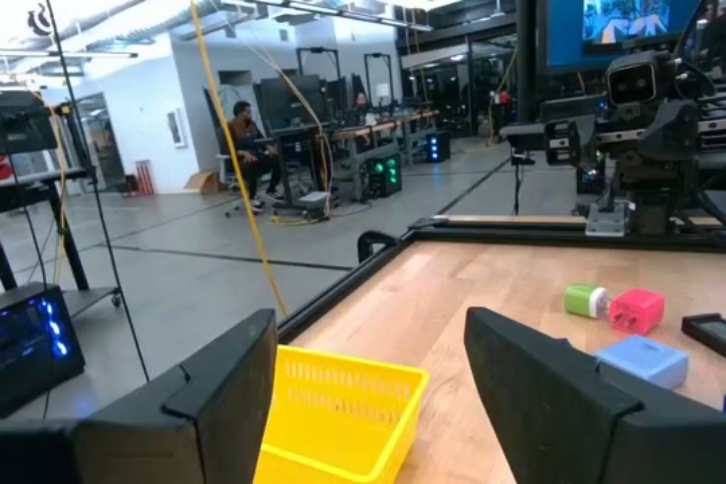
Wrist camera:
**A crop window starts centred on the image; to bring it closer to the blue block at x=637, y=355, should it slide left or right?**
Right.

**If you counted objects on each side of the photo's vertical midline, which side's count, left or right, would leave out the blue block at x=637, y=355?**
Left.

**Sideways bump of the pink block at x=637, y=307 with the gripper: trailing edge is left or right, camera view?**
Left.

**To measure how far the pink block at x=637, y=307 is from the gripper, holding the tape's zero end at the pink block at x=637, y=307, which way would the tape run as seen from the camera, left or right?**
Left.

